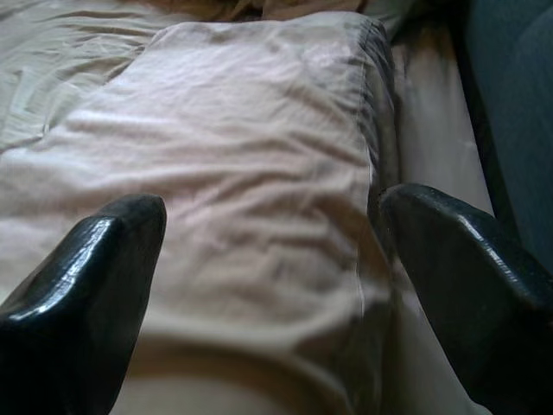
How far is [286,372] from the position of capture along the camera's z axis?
168 millimetres

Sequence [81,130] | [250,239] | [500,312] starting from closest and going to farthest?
[500,312] → [250,239] → [81,130]

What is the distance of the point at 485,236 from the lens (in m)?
0.066

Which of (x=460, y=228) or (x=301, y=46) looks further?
(x=301, y=46)

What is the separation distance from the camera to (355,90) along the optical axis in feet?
1.147

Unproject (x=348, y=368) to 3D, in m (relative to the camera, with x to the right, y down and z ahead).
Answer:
(0.040, 0.089, 0.184)

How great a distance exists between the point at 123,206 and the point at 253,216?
0.157 m

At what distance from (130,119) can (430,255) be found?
355mm

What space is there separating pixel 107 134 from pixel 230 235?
20.3 centimetres

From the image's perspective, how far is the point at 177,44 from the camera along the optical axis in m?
0.515

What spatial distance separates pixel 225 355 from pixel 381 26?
19.98 inches

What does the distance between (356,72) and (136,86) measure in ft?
0.875

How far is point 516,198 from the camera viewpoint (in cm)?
35.0

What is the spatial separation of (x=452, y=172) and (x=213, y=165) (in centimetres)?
33.2

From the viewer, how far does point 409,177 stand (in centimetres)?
44.5

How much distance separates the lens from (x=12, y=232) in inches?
10.44

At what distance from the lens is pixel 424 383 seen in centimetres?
28.4

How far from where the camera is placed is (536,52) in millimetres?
342

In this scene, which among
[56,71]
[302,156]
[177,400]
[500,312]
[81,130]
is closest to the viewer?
[500,312]

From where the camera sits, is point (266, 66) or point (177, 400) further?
point (266, 66)

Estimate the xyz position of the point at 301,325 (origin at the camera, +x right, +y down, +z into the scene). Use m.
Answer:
(0.015, 0.065, 0.185)

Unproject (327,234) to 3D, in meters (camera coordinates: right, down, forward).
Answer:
(0.034, 0.020, 0.222)

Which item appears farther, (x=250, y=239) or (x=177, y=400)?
(x=250, y=239)
